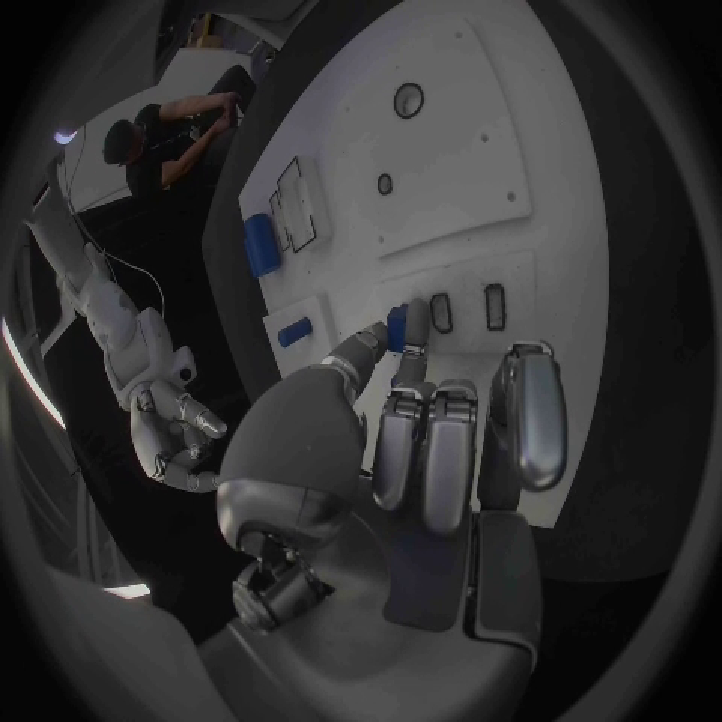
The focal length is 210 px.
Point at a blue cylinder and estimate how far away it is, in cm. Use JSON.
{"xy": [262, 248], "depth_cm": 21.9}
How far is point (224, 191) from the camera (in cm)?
29.8
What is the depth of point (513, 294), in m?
0.102
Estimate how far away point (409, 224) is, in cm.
12.8
